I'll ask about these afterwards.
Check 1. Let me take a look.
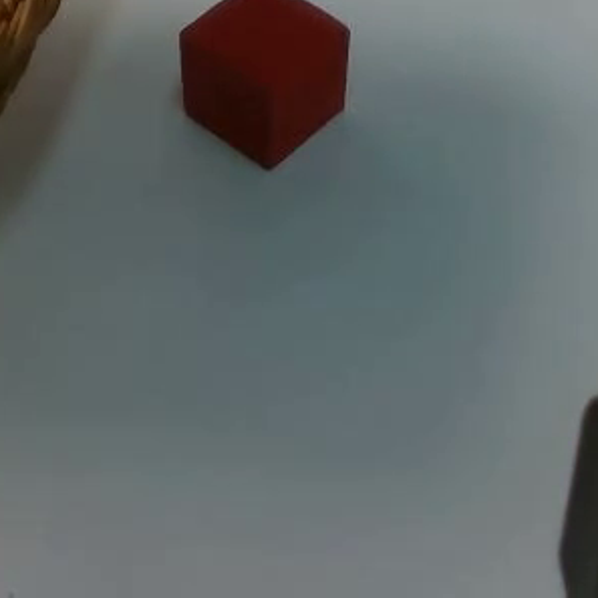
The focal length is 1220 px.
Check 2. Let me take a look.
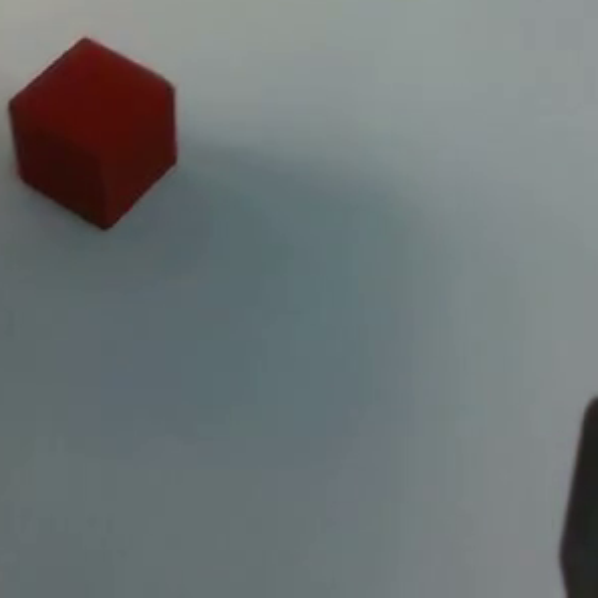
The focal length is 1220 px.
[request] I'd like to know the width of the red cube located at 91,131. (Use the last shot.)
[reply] About 0.067 m
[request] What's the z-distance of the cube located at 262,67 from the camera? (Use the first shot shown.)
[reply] About 0.479 m
